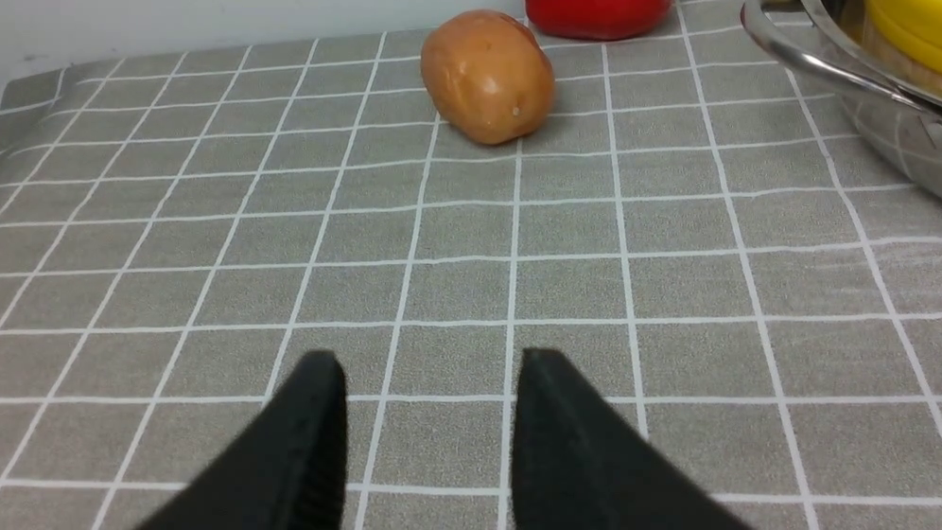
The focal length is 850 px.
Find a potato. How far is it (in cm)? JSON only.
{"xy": [486, 67], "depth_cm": 41.3}
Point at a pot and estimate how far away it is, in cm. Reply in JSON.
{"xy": [940, 138], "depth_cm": 31.3}
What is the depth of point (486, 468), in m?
0.291
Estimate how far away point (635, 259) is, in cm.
36.0
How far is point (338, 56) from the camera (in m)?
0.553
